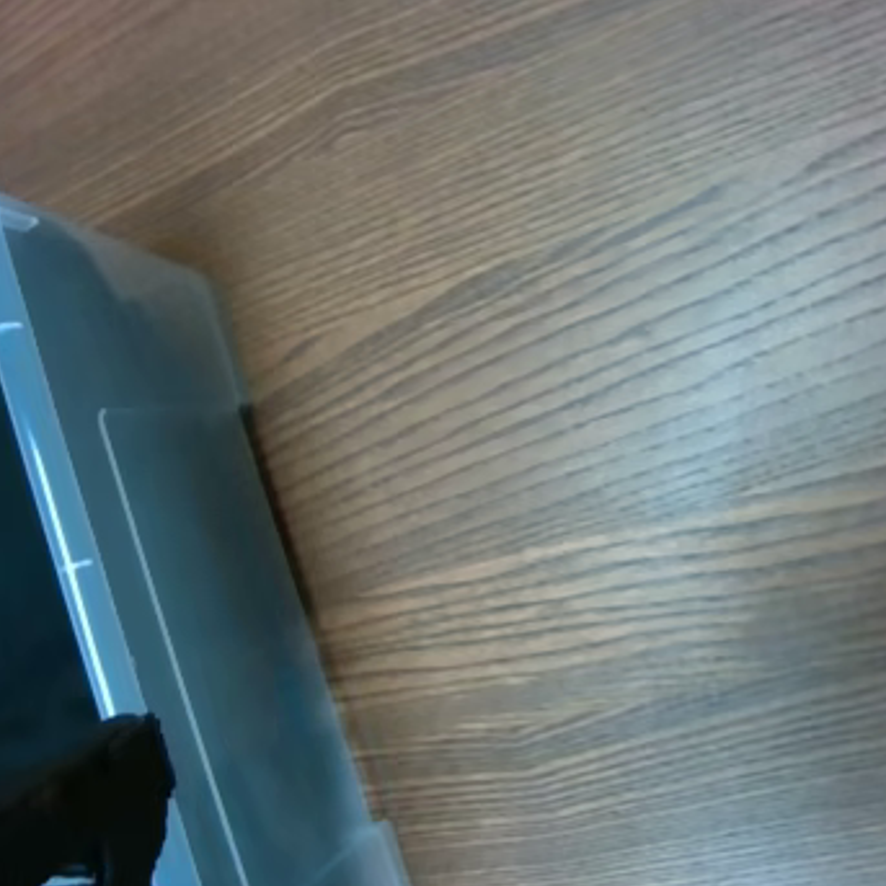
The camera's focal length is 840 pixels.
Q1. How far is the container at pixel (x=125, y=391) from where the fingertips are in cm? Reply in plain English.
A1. 28.2 cm away.

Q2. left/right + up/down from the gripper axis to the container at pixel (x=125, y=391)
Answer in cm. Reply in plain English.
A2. The gripper should go 16.5 cm to the left and 3.8 cm down.

